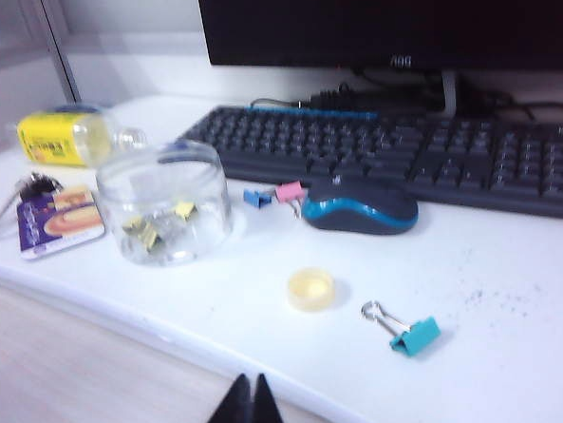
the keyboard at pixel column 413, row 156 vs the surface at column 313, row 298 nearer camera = surface at column 313, row 298
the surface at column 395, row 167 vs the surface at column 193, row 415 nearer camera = surface at column 193, row 415
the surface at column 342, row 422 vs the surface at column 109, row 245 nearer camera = surface at column 342, row 422
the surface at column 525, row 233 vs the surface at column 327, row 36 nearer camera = surface at column 525, row 233
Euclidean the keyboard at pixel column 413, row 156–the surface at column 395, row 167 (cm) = 2.7
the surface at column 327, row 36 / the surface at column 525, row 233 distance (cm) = 30.8
